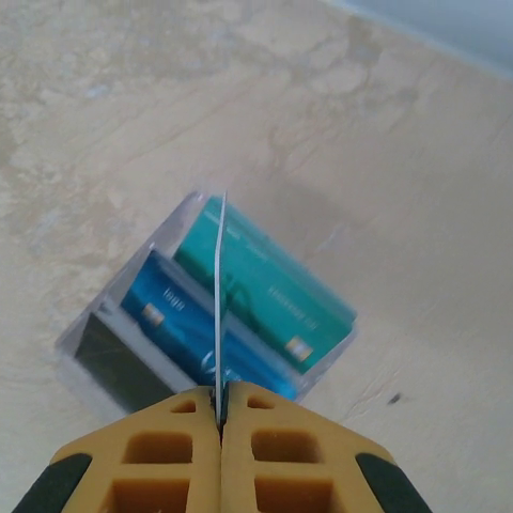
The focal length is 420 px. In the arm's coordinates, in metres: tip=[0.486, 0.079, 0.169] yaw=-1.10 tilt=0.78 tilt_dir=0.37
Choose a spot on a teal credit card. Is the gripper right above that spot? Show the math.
Teal credit card: pixel (293, 312)
Going straight down, the gripper lands at: (200, 393)
Gap right in the image ≈ 0.040 m
Gap up in the image ≈ 0.036 m
Image right, in the arm's axes = (cos(yaw), sin(yaw)) = (cos(-1.10), sin(-1.10)) = (0.454, -0.891)
Image up, in the arm's axes = (-sin(yaw), cos(yaw)) = (0.891, 0.454)
Move = gap right × image right + gap up × image up = 0.040 × (0.454, -0.891) + 0.036 × (0.891, 0.454) = (0.050, -0.019) m
Target = tip + move = (0.486, 0.079) + (0.050, -0.019) = (0.536, 0.060) m
Length of the move = √(0.050² + (-0.019)²) = 0.053 m
Lined up (within 0.02 m)? 0.053 ≥ 0.02, so no
